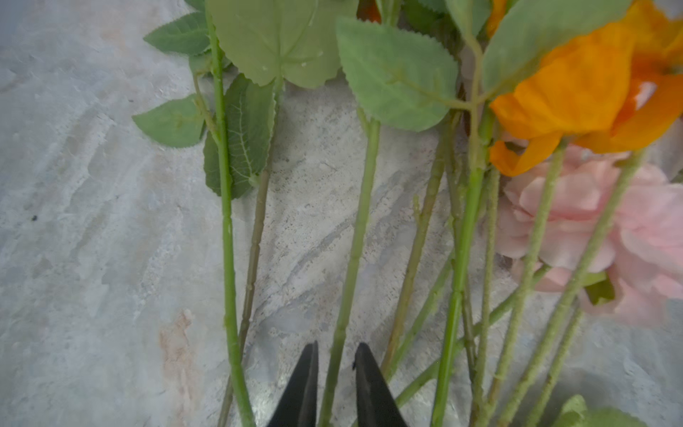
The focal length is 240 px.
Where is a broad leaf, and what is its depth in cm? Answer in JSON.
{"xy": [399, 68], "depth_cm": 9.2}
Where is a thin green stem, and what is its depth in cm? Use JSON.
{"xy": [603, 226], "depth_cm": 9.1}
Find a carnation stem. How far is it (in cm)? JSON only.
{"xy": [575, 322], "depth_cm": 12.6}
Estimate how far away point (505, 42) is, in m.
0.082
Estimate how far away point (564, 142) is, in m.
0.090
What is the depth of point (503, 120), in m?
0.083
